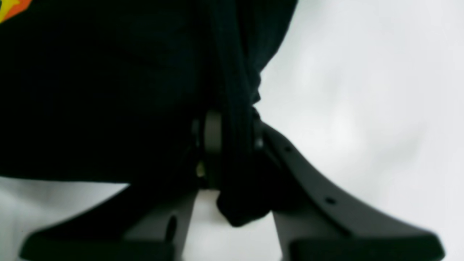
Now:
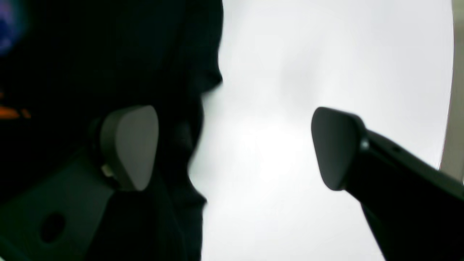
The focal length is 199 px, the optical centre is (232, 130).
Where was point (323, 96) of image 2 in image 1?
out of view
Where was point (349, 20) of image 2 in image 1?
out of view
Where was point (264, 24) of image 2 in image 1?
out of view
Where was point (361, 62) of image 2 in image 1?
out of view
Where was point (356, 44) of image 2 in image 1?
out of view
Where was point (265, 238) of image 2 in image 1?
out of view
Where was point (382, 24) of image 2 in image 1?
out of view
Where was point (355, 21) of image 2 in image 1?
out of view
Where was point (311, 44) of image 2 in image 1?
out of view
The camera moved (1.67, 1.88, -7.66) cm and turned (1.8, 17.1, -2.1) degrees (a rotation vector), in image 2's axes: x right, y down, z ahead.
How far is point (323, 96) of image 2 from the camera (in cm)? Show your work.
Same point in image 1: out of view, so can't triangulate
Estimated depth ≈ 25.5 cm
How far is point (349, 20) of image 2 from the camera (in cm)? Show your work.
Same point in image 1: out of view, so can't triangulate
Estimated depth ≈ 25.4 cm
